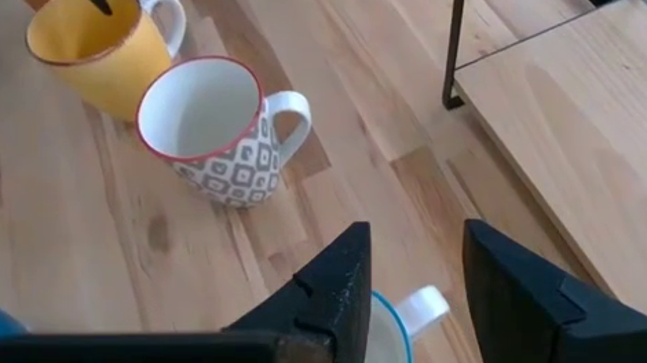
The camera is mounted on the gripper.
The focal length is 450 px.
Cropping steadily from the left border, which object starts losing pixels first: the yellow-lined mug at <106, 52> or the handle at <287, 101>?
The yellow-lined mug

Shifting the yellow-lined mug at <106, 52> which way, left or right in the camera view, would widen the horizontal gap between it and the handle?
Left

